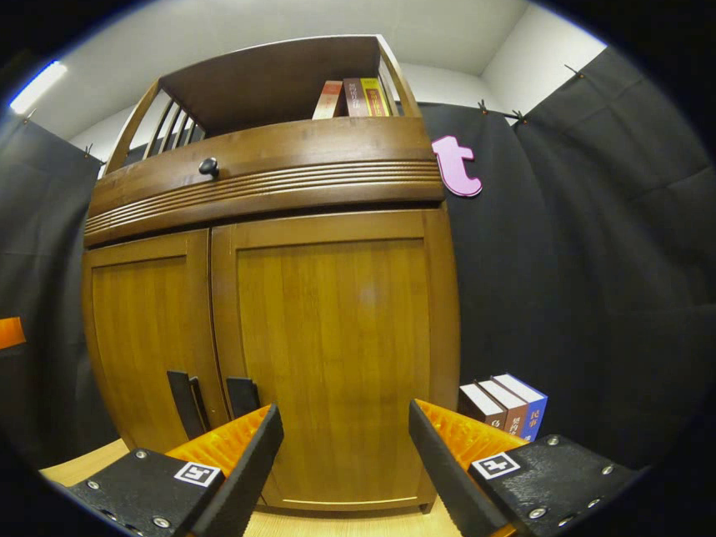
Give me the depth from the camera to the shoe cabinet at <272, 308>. Approx. 0.279 meters
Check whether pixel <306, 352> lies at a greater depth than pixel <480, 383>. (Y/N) N
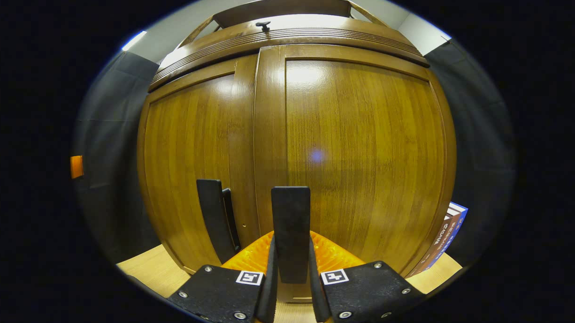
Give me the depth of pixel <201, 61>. Approx. 0.163 meters
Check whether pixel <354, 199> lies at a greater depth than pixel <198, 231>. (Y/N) N
